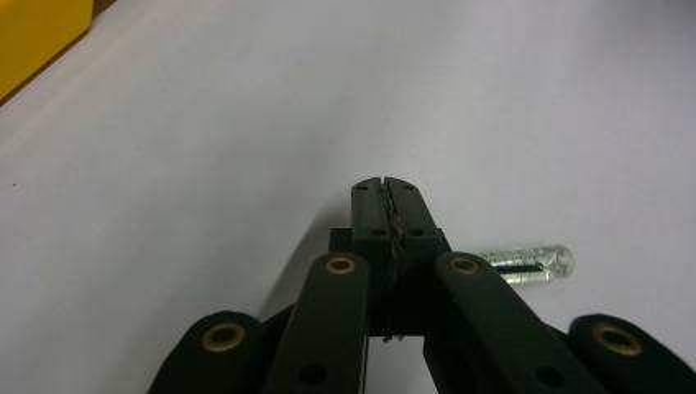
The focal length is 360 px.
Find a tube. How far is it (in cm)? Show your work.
Position in the image: (529, 265)
Edge pixels: (525, 249), (528, 281)
Size in pixels = sqrt((528 - 525)^2 + (281 - 249)^2) = 32 px
Actual size: about 1.0 cm
Distance = focal length * actual size / size in pixels = 360 * 1.0 / 32 = 11.2 cm
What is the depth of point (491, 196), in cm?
12.3
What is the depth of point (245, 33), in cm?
14.4
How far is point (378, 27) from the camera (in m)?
0.153
